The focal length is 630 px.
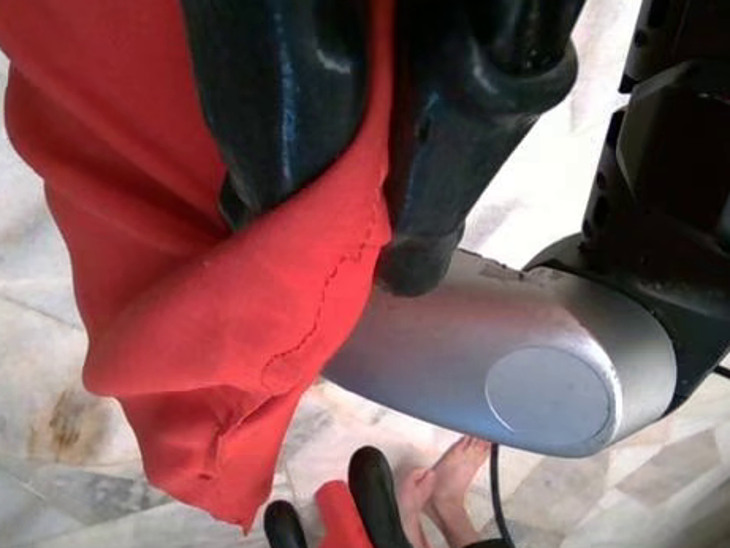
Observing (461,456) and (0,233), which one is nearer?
(0,233)

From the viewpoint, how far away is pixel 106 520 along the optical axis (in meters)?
1.09

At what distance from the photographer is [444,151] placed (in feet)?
0.21

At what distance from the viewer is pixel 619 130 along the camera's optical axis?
237 millimetres

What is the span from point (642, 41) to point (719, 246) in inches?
3.04

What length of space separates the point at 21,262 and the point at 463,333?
2.461 ft

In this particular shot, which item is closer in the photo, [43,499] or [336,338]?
[336,338]

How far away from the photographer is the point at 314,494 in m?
1.27

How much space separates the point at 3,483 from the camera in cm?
97.0

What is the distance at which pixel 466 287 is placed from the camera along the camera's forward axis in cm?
28.5

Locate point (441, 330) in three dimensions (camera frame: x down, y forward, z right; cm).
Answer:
(2.6, 28.2, 3.4)

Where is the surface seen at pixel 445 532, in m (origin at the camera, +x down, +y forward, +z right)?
(0.524, 1.248, 0.163)

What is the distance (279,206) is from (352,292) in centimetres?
1.6

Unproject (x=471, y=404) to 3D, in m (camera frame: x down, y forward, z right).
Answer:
(0.060, 0.286, 0.048)

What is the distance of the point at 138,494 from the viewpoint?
1089mm

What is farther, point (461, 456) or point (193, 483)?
point (461, 456)

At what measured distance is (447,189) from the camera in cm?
6.6

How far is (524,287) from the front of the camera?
27.9cm

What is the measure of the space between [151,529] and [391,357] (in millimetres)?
1047

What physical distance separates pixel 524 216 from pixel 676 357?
888 millimetres

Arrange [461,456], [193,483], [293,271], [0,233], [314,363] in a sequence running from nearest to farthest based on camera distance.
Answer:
1. [293,271]
2. [314,363]
3. [193,483]
4. [0,233]
5. [461,456]

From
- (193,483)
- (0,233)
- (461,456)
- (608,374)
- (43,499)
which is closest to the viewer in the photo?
(193,483)

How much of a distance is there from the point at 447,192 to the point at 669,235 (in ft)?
0.58
